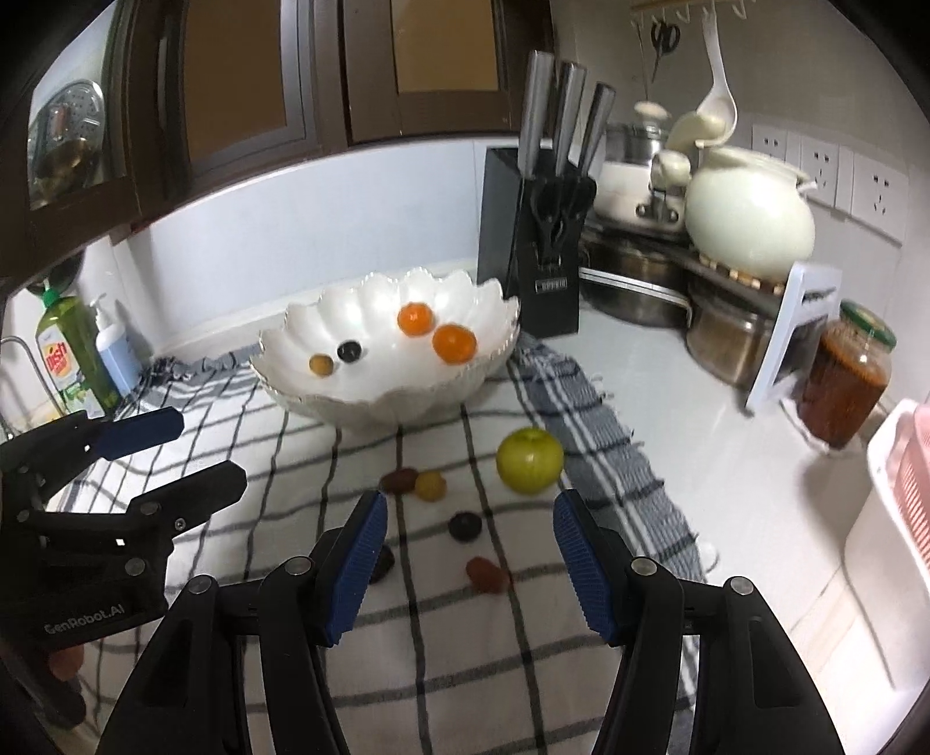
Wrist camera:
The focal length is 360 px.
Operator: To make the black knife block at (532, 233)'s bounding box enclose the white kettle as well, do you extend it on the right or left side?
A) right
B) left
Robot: A) right
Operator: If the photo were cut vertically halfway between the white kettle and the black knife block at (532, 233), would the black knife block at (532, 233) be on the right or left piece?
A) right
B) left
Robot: B) left
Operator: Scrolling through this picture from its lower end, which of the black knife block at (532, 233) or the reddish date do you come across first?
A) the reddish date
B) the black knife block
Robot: A) the reddish date
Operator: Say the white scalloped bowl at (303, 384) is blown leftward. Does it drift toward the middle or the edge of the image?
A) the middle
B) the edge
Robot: B) the edge
